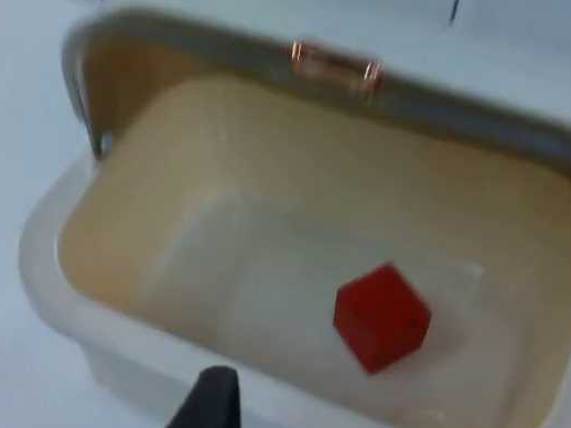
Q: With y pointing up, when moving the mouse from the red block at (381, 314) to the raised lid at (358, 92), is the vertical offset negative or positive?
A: Positive
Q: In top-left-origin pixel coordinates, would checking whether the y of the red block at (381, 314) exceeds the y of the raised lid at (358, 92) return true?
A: Yes
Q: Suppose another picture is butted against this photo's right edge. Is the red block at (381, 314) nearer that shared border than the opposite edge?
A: Yes
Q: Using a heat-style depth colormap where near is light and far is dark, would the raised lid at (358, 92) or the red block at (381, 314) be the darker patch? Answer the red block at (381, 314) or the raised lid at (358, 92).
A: The red block
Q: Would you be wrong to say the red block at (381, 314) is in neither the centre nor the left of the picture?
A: No
